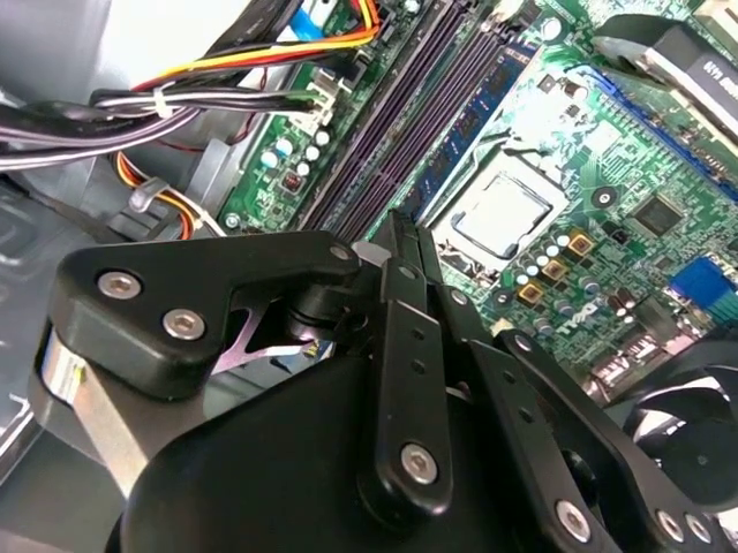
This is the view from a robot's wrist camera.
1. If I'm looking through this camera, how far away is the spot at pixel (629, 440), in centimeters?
10.1 centimetres
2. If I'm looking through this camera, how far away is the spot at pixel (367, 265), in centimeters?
13.1 centimetres
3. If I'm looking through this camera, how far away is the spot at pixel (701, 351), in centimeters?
20.5 centimetres
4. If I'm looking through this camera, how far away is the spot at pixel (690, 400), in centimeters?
20.8 centimetres
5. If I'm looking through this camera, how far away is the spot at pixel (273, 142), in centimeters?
21.6 centimetres
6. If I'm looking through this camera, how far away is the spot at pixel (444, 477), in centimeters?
6.5 centimetres
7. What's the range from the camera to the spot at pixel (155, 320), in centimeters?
7.2 centimetres
